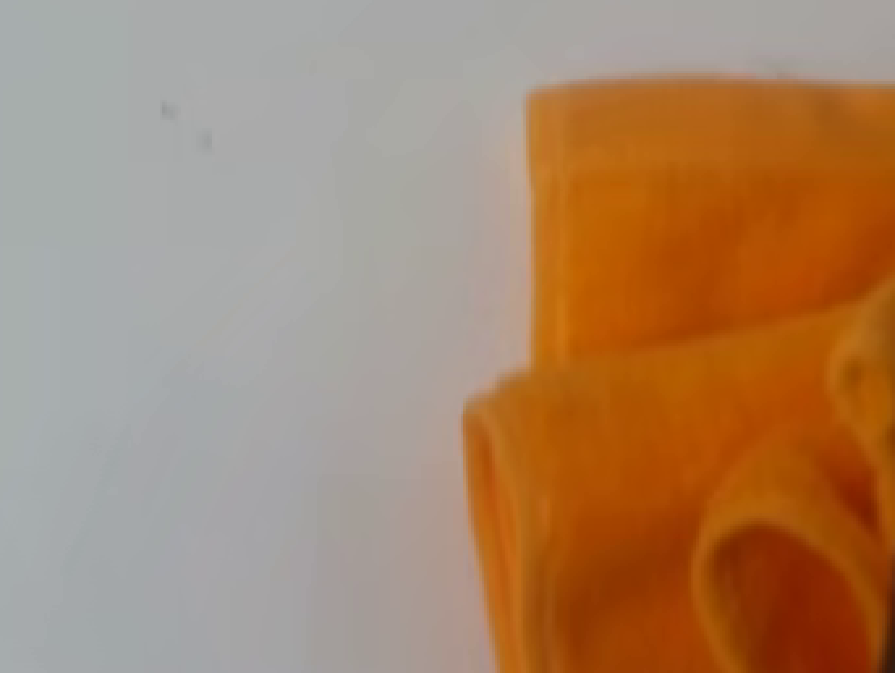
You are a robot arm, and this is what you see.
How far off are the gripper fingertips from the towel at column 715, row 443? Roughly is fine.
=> 136 mm.
